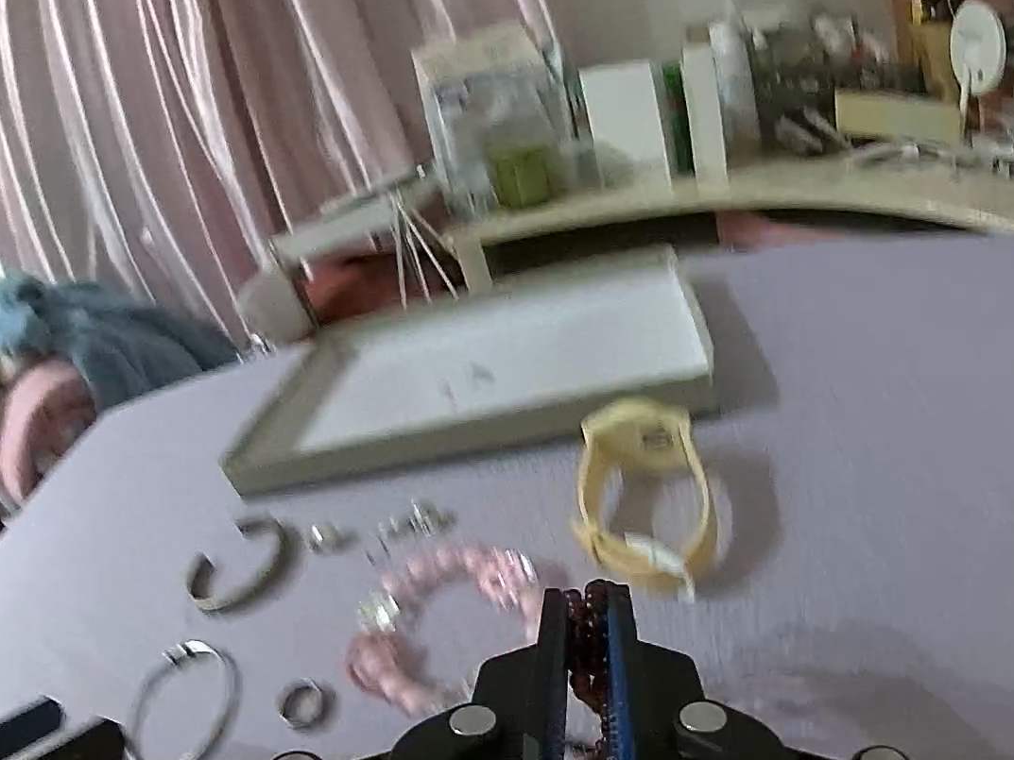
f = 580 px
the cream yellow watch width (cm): 5.7
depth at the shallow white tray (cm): 37.3
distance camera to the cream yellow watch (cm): 23.9
